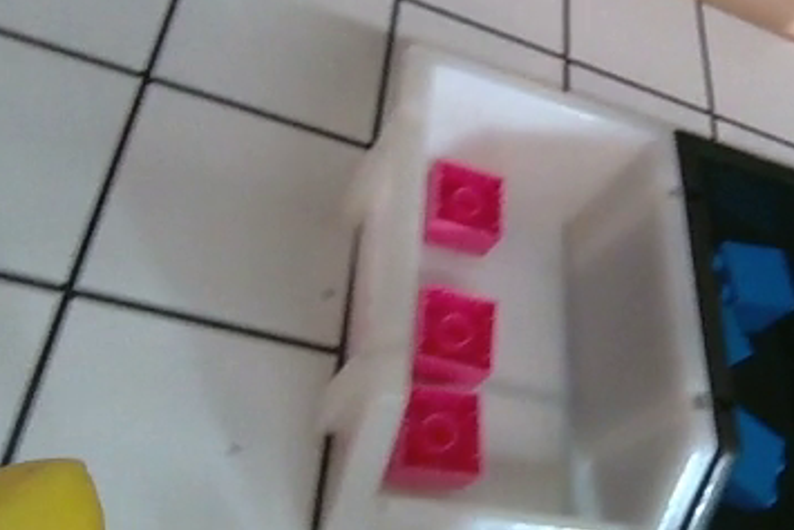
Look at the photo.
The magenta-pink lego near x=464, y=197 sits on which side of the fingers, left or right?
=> left
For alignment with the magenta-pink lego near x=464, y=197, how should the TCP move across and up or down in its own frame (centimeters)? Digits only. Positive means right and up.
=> -2.8, -10.3
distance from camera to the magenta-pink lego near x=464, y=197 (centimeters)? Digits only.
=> 38.1
